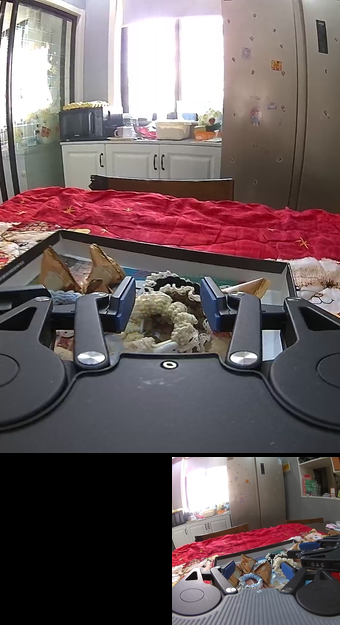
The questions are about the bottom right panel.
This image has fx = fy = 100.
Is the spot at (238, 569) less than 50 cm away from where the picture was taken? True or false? true
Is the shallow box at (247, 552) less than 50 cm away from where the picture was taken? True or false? true
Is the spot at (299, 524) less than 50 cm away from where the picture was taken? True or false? false
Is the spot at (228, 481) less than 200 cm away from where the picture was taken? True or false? true
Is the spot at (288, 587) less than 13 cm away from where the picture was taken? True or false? true
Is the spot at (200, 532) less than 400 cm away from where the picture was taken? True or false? true
